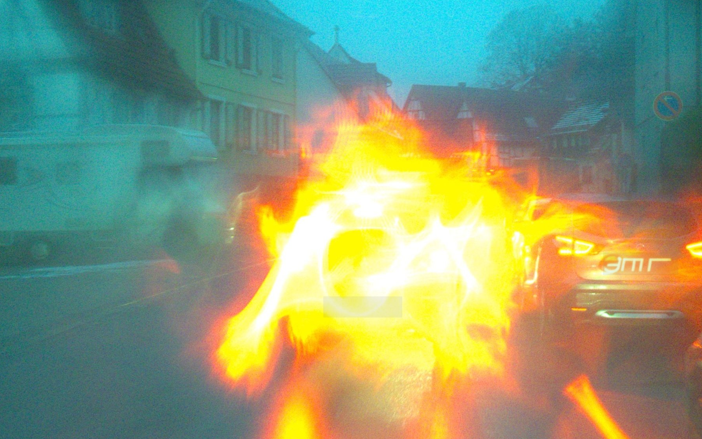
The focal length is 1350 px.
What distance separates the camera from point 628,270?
1316 cm

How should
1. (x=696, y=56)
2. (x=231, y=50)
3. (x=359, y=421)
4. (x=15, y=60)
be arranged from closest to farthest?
(x=359, y=421), (x=696, y=56), (x=15, y=60), (x=231, y=50)

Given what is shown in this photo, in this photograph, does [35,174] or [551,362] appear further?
[35,174]

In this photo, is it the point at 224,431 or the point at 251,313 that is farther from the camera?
the point at 251,313

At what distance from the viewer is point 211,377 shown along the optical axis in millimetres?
11566

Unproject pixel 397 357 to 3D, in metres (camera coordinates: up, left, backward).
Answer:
(-1.19, -0.40, -11.73)

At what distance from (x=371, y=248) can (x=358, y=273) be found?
0.25m

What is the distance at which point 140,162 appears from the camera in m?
29.2

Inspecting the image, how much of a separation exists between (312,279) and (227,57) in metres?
33.5

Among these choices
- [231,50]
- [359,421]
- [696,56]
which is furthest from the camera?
[231,50]

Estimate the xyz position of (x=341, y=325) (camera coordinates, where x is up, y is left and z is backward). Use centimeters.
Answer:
(-92, 8, -1179)

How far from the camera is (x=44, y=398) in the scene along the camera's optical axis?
9.86 m

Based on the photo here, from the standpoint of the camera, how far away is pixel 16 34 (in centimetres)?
3584

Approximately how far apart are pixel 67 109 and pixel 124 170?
6.93 m

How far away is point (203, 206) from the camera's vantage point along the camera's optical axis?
29153 mm

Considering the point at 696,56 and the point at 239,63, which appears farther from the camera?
the point at 239,63

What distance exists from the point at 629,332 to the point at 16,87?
26167 millimetres

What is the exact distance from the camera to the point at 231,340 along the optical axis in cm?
1202

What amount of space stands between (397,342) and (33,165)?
64.0 feet

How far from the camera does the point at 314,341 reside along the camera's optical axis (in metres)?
11.9

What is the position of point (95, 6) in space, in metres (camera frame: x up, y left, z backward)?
(5.81, 7.01, -36.94)

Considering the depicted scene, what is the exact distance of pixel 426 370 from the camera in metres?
11.6

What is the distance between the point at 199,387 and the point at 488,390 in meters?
2.39
